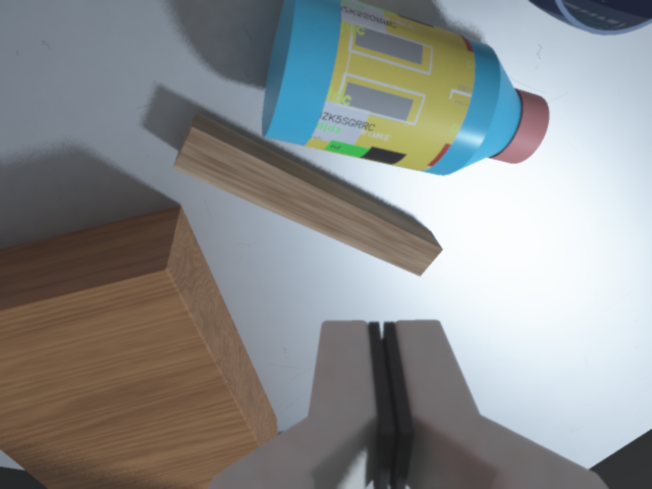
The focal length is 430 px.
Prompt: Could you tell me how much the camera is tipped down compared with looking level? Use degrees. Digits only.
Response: 54

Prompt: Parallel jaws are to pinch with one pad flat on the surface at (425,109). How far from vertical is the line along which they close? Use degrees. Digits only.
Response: 6

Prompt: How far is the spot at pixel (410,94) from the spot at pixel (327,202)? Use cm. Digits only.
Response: 7.1

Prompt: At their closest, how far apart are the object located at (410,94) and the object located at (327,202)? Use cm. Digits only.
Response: 1.4

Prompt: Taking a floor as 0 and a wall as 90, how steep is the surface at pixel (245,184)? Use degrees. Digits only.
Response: 0

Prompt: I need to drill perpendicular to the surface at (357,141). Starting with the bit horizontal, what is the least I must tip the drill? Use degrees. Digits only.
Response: 57

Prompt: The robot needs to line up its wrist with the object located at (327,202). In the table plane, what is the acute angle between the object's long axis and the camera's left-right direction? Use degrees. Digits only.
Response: 32

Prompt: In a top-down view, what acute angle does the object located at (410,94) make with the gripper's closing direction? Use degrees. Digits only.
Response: 17

